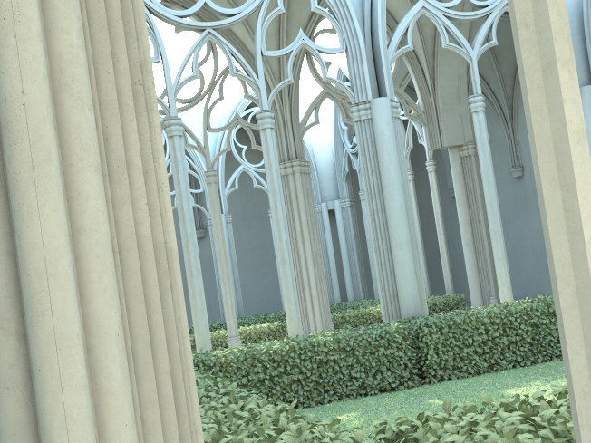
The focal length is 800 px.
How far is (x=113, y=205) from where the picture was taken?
215 centimetres

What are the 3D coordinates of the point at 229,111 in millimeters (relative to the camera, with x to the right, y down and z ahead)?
(-2126, -3546, 26271)

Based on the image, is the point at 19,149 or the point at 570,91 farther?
the point at 570,91

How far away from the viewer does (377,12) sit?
11.7 metres

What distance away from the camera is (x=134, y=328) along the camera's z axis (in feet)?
6.98

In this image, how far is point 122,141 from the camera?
7.14 ft

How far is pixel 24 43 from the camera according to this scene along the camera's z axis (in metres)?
1.95

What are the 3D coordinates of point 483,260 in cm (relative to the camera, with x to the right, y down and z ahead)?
(395, 82, 1679)

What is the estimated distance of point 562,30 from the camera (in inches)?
104

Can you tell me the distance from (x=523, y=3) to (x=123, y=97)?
1.36 meters

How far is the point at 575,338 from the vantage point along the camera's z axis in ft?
8.48

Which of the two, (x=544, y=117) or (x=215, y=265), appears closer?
(x=544, y=117)

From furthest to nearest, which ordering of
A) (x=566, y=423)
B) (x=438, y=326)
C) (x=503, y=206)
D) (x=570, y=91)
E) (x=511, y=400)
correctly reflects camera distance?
1. (x=503, y=206)
2. (x=438, y=326)
3. (x=511, y=400)
4. (x=566, y=423)
5. (x=570, y=91)

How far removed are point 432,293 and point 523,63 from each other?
27.0 m

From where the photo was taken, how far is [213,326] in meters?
22.7

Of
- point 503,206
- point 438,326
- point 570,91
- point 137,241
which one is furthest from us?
point 503,206

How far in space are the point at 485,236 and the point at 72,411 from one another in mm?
15565

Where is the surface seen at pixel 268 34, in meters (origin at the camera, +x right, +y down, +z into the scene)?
(-0.51, -3.60, 15.69)

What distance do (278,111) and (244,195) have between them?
510 inches

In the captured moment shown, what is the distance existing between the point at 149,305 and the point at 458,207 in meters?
15.4

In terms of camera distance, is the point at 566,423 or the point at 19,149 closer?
the point at 19,149

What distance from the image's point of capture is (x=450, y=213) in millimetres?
27072

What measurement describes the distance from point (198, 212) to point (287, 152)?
12.6 meters
